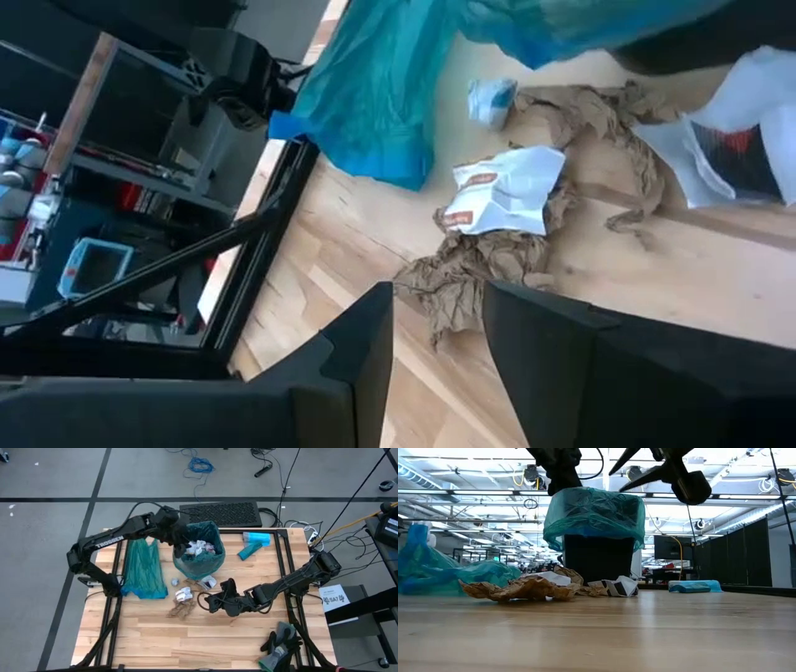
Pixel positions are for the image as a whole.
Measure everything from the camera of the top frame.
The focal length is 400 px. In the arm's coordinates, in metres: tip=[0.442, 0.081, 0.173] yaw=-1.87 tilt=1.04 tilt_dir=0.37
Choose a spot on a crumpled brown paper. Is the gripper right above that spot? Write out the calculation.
Crumpled brown paper: pixel (479, 267)
Going straight down, the gripper lands at: (652, 343)
Offset right in the picture ≈ -0.095 m
Offset up in the picture ≈ 0.062 m
Picture right, in the arm's axes = (cos(yaw), sin(yaw)) = (cos(-1.87), sin(-1.87)) = (-0.295, -0.956)
Picture up, in the arm's axes = (-sin(yaw), cos(yaw)) = (0.956, -0.295)
Move = offset right × picture right + offset up × picture up = -0.095 × (-0.295, -0.956) + 0.062 × (0.956, -0.295) = (0.087, 0.073) m
New position = tip + move = (0.442, 0.081) + (0.087, 0.073) = (0.529, 0.154) m
Distance to move = √(0.087² + 0.073²) = 0.114 m
Lined up (within 0.02 m)? 0.114 ≥ 0.02, so no
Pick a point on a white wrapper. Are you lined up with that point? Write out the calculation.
White wrapper: pixel (504, 186)
Going straight down, the gripper lands at: (652, 343)
Offset right in the picture ≈ -0.058 m
Offset up in the picture ≈ 0.107 m
Picture right, in the arm's axes = (cos(yaw), sin(yaw)) = (cos(-1.87), sin(-1.87)) = (-0.295, -0.956)
Picture up, in the arm's axes = (-sin(yaw), cos(yaw)) = (0.956, -0.295)
Move = offset right × picture right + offset up × picture up = -0.058 × (-0.295, -0.956) + 0.107 × (0.956, -0.295) = (0.119, 0.024) m
New position = tip + move = (0.442, 0.081) + (0.119, 0.024) = (0.561, 0.105) m
Distance to move = √(0.119² + 0.024²) = 0.121 m
Lined up (within 0.02 m)? 0.121 ≥ 0.02, so no
